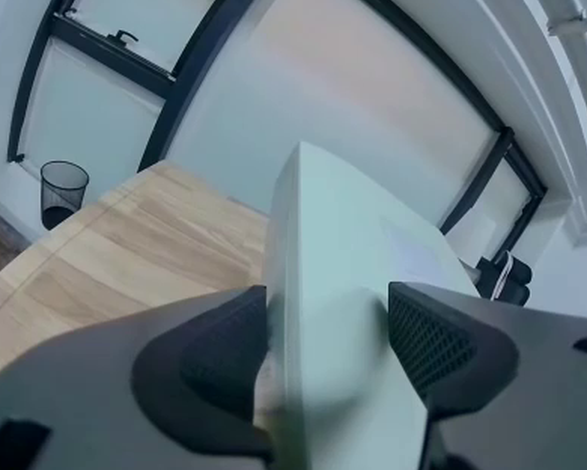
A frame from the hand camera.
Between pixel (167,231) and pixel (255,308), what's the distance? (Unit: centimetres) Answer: 38.7 centimetres
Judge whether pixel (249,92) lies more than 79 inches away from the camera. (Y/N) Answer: N
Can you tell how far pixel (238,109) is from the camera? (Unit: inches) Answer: 34.0 inches
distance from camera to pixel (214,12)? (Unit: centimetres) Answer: 59.4 centimetres
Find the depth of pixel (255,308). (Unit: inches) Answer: 3.5 inches
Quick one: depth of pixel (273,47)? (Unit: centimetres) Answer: 74.0 centimetres
